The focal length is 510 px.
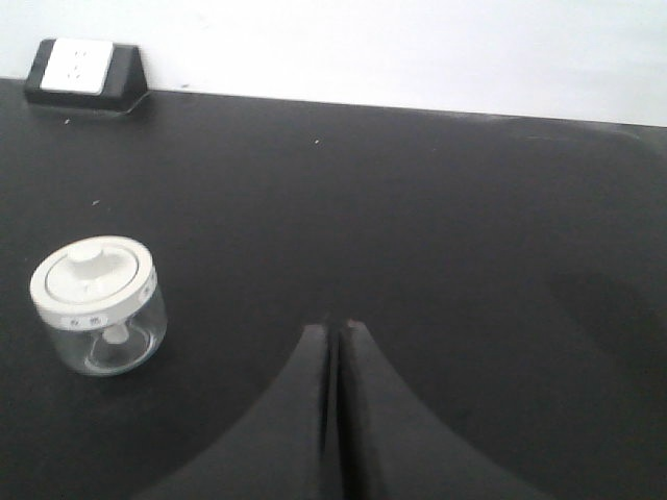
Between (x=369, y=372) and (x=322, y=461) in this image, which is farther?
(x=322, y=461)

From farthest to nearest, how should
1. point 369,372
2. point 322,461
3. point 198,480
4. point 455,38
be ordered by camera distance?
point 455,38
point 322,461
point 369,372
point 198,480

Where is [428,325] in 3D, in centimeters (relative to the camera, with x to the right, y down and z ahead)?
(8.4, 8.0, 44.3)

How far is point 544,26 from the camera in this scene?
27.61 inches

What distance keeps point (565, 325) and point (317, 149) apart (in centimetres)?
37.3

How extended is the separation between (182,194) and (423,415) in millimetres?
545

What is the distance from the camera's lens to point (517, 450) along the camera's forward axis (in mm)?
356

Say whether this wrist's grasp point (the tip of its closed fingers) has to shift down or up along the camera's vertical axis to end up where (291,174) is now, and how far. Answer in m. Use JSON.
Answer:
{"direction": "up", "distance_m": 0.102}

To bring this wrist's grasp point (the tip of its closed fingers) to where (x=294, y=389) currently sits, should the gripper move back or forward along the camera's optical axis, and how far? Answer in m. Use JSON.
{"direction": "back", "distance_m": 0.034}

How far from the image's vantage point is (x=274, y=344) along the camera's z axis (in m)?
0.421

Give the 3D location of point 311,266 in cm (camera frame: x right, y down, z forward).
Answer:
(-2.0, 3.2, 49.7)

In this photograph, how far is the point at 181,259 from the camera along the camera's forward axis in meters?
0.499

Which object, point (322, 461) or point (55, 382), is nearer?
point (322, 461)

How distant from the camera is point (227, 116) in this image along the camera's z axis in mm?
747

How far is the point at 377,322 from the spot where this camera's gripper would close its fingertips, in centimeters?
32.8

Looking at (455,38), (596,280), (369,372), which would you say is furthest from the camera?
(455,38)

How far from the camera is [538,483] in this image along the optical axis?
33.8cm

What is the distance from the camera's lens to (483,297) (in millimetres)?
472

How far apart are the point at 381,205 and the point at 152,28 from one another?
0.451 meters

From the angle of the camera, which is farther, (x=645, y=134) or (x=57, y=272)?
(x=645, y=134)

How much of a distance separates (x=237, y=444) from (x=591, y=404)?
0.391 meters

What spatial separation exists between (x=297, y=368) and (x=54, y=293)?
309 millimetres

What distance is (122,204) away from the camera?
56.9 centimetres

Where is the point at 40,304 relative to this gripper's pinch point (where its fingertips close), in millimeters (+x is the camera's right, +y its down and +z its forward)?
(-190, 17, 218)

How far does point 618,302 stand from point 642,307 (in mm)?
20

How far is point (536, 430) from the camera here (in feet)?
1.207

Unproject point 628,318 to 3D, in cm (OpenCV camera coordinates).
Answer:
(26.3, 7.5, 45.8)
